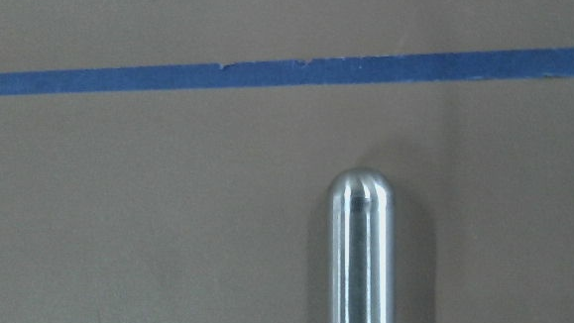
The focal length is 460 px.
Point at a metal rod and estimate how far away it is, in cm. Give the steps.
Position in the image: (362, 219)
Endpoints: (331, 272), (392, 272)
Span in pixels = 392 - 331 = 61 px
True span ≈ 2.3 cm
Distance = focal length * true span / span in pixels = 460 * 2.3 / 61 = 17.3 cm
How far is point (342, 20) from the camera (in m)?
0.186
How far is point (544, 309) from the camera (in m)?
0.172
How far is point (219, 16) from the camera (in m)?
0.195
